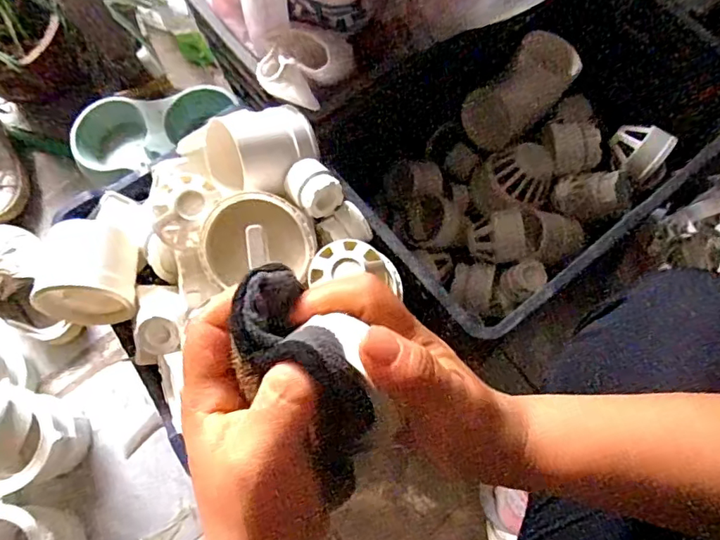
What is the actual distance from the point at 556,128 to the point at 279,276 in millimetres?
708

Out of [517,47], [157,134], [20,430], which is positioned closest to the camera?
[20,430]

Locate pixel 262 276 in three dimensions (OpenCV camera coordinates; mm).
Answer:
(-41, 3, 222)

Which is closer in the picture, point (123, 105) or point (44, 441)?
point (44, 441)

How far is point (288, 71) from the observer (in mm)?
621

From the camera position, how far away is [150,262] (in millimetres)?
706

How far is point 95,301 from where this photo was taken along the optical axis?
26.00 inches

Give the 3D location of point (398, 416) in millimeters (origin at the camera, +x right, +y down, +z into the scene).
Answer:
(17, 63, 221)

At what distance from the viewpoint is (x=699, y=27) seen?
656mm

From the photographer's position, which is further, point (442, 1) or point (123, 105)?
point (123, 105)

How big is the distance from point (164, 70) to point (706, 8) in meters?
0.824

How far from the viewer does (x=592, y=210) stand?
781mm

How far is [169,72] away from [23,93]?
24.2 centimetres

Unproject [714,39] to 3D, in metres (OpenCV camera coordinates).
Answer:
(0.435, -0.281, 0.646)

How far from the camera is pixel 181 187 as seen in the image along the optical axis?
0.552 metres

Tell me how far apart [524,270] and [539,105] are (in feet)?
0.870

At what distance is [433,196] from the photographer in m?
0.794

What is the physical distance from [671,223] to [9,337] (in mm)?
980

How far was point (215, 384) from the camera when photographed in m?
0.220

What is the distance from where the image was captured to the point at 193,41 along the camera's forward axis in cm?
103.8

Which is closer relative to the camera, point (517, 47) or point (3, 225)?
point (517, 47)

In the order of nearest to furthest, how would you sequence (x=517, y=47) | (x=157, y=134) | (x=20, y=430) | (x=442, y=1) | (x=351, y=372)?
(x=351, y=372), (x=442, y=1), (x=20, y=430), (x=517, y=47), (x=157, y=134)

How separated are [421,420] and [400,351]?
0.138 feet
